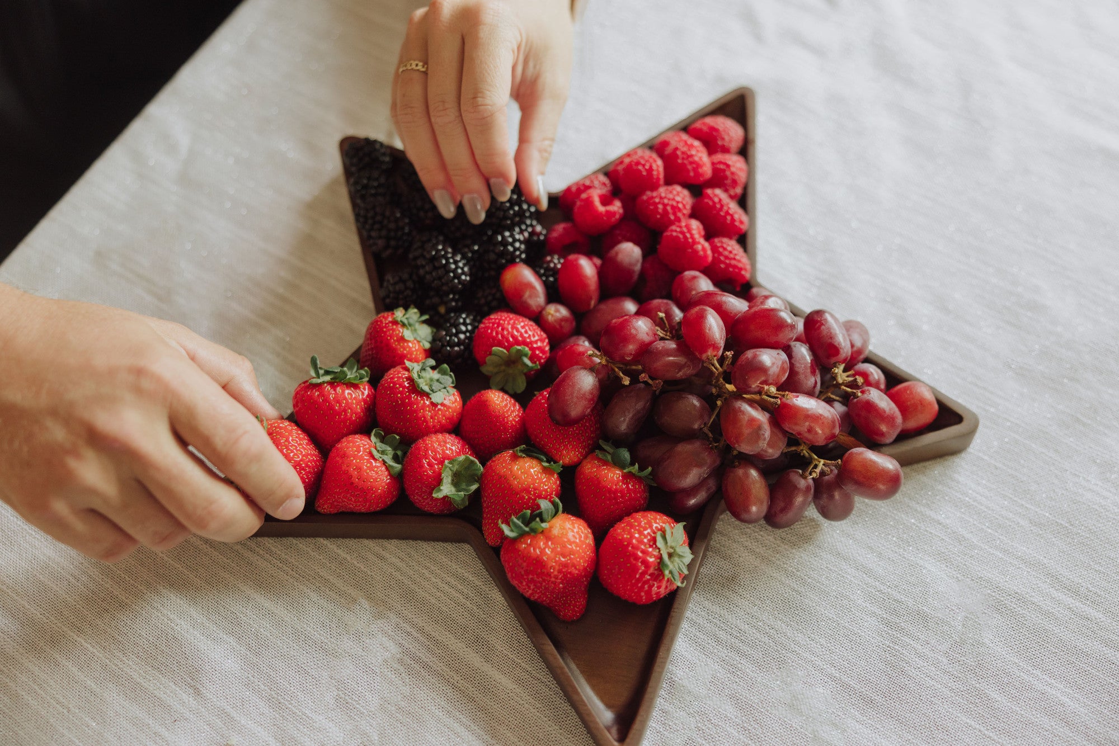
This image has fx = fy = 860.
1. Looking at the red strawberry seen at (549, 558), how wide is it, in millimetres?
Somewhere near 34 millimetres.
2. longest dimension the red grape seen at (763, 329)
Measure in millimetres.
It measures roughly 24 millimetres.
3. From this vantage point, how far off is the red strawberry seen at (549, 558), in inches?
The red strawberry seen at (549, 558) sits about 12.2 inches away.
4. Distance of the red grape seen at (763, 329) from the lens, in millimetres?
318 millimetres, roughly.
